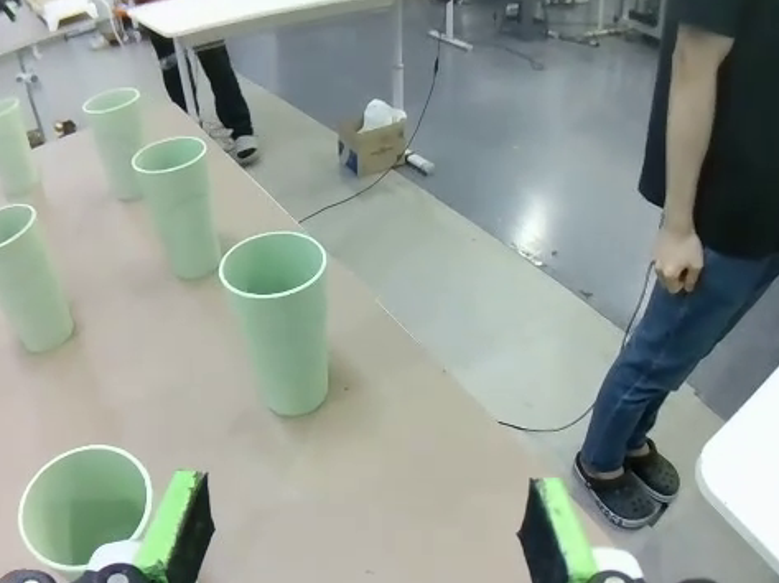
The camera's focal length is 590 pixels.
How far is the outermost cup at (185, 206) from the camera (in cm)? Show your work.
Actual size ~ 17.7 cm
Opposite edges: (164, 141), (208, 274)
Apparent size = sqrt((208 - 164)**2 + (274 - 141)**2) = 140 px
Depth = focal length * actual size / apparent size = 590 * 17.7 / 140 = 74.6 cm
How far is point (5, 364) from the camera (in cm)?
64.9
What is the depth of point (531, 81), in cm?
358.0
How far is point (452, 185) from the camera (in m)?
2.619
